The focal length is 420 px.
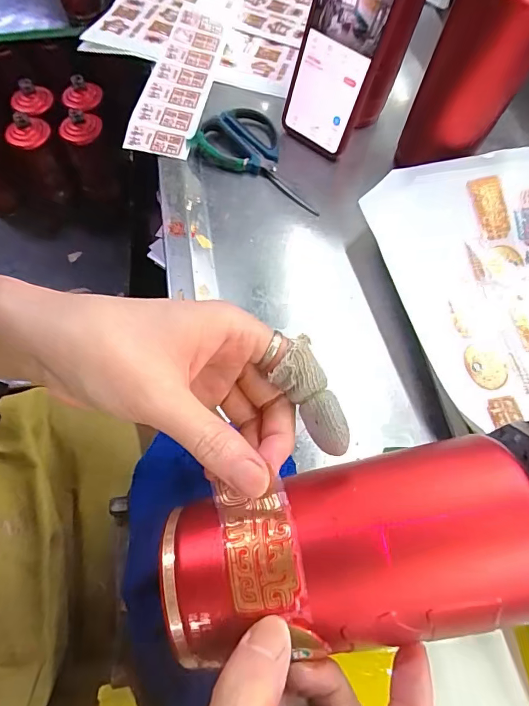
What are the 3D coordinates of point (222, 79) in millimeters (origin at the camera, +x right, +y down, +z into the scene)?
(-53, -334, 537)

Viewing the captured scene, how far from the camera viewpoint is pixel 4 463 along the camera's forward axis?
35.8 centimetres

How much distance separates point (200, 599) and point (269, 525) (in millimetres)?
49

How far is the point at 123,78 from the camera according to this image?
0.947 metres

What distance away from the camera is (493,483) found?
0.635ft

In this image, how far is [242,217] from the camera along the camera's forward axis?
1.425 feet

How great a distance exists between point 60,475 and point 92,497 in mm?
46

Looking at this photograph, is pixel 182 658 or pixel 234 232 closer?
pixel 182 658

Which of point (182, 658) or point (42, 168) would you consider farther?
point (42, 168)

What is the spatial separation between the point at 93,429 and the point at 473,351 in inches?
13.74

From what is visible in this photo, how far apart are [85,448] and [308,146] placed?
40.4 centimetres

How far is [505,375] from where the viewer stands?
37.0cm

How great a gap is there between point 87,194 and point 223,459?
0.857 m

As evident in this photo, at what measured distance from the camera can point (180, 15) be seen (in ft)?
1.922

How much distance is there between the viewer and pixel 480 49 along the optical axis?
0.393m

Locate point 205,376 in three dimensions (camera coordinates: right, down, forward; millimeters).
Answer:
(-31, 13, 220)

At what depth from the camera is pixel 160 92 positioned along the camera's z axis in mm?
506

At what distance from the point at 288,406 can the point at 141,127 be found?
0.400 m

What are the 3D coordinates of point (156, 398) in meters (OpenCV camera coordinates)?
(-0.044, 0.019, 0.171)

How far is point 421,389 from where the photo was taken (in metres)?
0.370

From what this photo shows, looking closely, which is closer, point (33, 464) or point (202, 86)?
point (33, 464)

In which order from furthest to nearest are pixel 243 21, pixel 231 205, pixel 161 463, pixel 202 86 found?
1. pixel 243 21
2. pixel 202 86
3. pixel 231 205
4. pixel 161 463

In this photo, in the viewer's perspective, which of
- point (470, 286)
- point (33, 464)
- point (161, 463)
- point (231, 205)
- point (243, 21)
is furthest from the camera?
point (243, 21)
